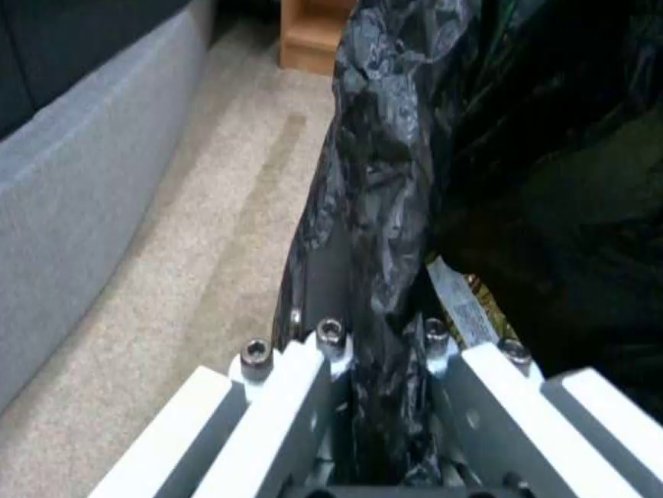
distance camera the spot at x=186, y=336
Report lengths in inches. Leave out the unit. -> 18.2
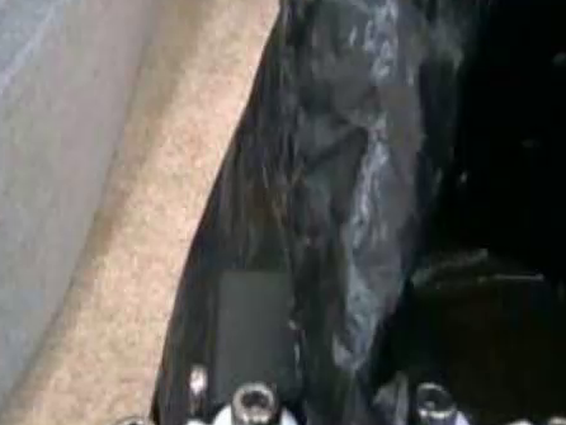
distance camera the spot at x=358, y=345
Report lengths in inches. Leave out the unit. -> 3.7
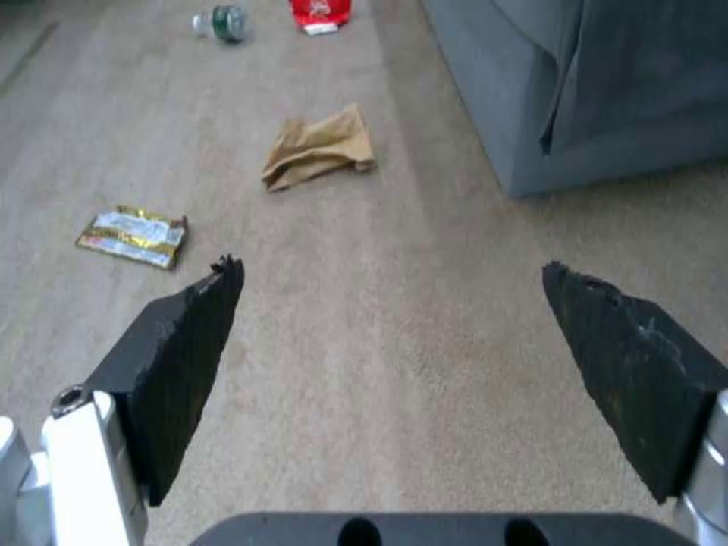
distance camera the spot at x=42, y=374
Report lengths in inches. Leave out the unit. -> 18.8
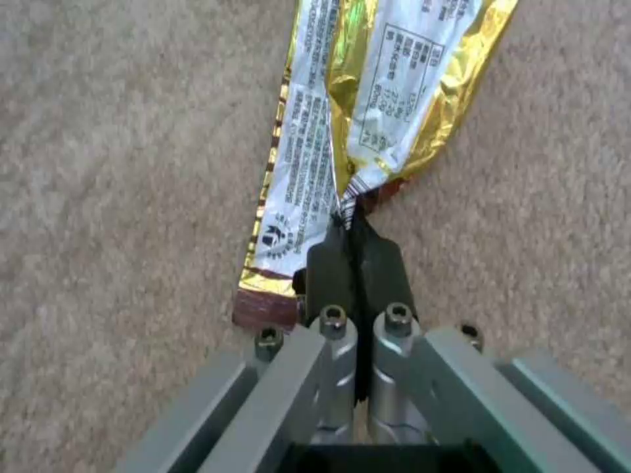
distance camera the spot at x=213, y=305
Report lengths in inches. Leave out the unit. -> 4.5
